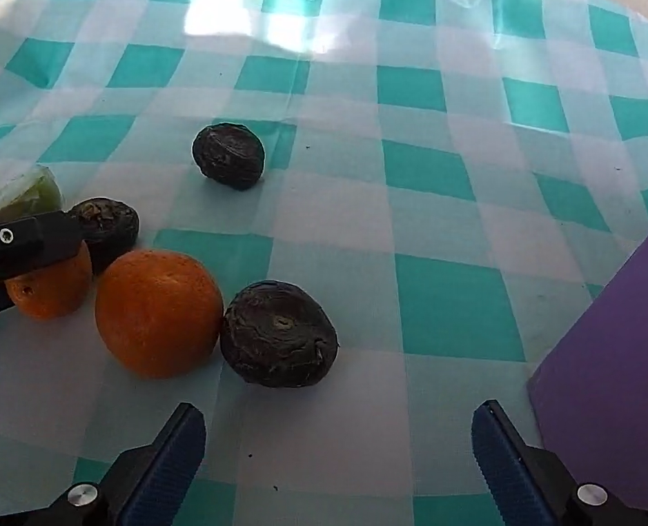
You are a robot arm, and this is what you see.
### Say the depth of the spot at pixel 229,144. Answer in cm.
21.0 cm

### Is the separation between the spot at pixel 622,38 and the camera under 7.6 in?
no

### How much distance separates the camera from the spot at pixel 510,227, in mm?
232 mm

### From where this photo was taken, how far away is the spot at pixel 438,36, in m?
0.350 m

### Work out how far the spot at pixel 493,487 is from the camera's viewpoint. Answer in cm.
9.0 cm

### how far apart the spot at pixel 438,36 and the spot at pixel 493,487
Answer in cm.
38.1 cm

